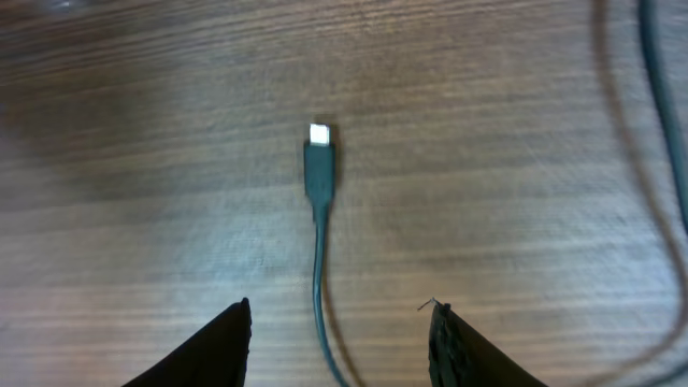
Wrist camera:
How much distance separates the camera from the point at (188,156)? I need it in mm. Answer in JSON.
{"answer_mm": 143}
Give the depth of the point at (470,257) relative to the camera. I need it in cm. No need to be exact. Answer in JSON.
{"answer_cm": 15}
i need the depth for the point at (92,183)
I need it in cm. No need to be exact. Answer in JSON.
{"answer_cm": 15}
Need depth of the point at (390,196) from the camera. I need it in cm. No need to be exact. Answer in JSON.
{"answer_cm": 14}
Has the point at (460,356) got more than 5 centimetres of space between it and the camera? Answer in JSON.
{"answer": true}
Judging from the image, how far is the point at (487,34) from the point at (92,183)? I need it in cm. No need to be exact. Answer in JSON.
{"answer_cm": 17}
